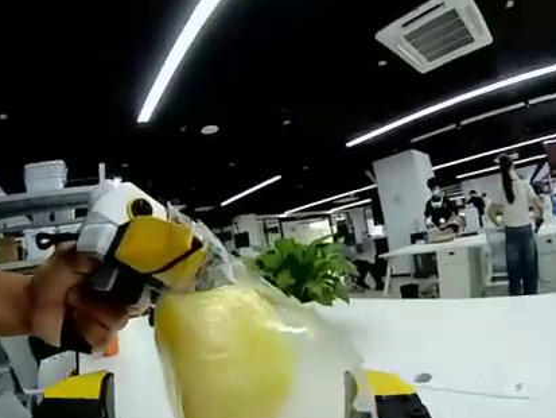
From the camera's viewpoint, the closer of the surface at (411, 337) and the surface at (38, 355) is the surface at (411, 337).
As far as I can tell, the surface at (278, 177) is 568 centimeters from the camera.
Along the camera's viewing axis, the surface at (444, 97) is 316 centimeters out.
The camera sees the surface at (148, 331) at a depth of 116 centimeters.
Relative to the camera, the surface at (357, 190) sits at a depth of 601 centimeters.
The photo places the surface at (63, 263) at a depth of 18 centimeters.
